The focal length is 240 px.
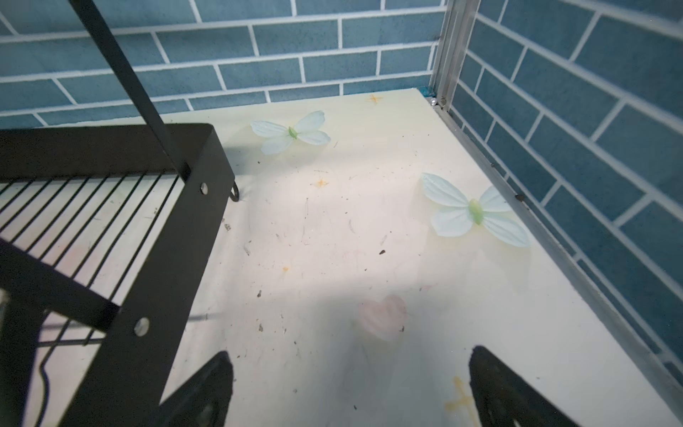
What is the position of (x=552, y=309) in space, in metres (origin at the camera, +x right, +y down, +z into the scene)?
(0.153, 0.060, 0.181)

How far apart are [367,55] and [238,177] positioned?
0.915 feet

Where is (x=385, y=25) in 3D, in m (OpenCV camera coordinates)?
(0.056, -0.276, 0.360)

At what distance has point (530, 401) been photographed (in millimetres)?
67

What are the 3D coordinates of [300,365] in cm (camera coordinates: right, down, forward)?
(-3.1, 8.8, 15.9)

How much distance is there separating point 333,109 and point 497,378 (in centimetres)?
36.1

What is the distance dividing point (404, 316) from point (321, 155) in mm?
198

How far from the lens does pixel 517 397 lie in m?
0.068

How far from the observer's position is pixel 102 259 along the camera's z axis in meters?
0.206

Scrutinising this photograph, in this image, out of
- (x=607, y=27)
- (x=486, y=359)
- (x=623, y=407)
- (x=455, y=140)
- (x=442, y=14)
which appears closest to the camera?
(x=486, y=359)

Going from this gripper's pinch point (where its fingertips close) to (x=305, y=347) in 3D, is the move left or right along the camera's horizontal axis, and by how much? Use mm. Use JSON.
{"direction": "left", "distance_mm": 28}

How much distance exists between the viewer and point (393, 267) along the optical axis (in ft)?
0.664

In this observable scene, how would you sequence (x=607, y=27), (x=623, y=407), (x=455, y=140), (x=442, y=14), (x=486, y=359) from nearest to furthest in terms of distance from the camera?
(x=486, y=359)
(x=623, y=407)
(x=607, y=27)
(x=455, y=140)
(x=442, y=14)

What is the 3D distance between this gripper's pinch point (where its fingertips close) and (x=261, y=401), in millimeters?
90

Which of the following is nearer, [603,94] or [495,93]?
[603,94]

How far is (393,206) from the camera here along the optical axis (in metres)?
0.244

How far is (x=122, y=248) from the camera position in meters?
0.212

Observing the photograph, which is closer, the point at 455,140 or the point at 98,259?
the point at 98,259

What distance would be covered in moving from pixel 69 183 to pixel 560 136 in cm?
52.2

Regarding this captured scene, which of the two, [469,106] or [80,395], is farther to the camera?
[469,106]

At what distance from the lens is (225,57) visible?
352 mm

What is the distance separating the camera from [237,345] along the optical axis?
166 mm

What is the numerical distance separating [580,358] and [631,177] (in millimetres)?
149

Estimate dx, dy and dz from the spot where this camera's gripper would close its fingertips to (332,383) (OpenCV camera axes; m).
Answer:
(-0.009, 0.045, 0.059)

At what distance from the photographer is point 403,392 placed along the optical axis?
15.0cm

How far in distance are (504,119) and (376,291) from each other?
0.291 metres

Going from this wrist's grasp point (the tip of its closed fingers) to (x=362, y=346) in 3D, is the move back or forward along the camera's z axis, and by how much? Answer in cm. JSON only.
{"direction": "forward", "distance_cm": 7.2}
